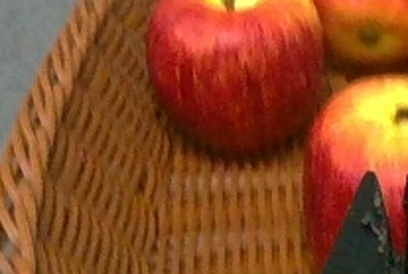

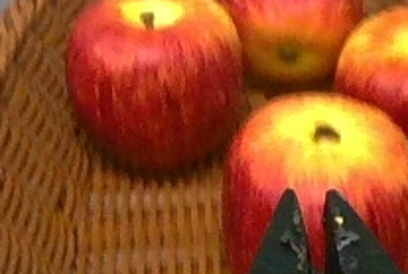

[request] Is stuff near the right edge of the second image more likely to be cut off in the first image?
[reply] yes
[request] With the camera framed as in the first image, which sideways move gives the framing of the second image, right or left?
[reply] right
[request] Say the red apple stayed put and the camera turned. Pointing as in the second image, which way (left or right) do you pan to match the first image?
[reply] left
